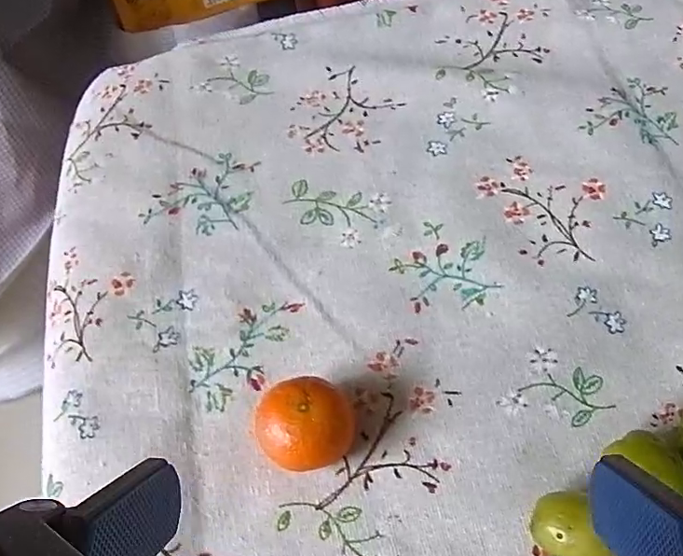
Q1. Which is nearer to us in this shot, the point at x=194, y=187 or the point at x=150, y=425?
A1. Of the point at x=194, y=187 and the point at x=150, y=425, the lower depth value goes to the point at x=150, y=425.

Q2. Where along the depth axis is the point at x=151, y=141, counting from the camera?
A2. The point at x=151, y=141 appears at a camera distance of 33 cm.

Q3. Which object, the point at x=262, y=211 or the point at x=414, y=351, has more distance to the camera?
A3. Comparing how far the point at x=262, y=211 and the point at x=414, y=351 are from the camera, the farther is the point at x=262, y=211.

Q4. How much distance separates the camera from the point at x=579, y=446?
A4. From the lens, the point at x=579, y=446 is about 23 cm away.

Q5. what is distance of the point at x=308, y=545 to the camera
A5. The camera sees the point at x=308, y=545 at a depth of 22 cm.

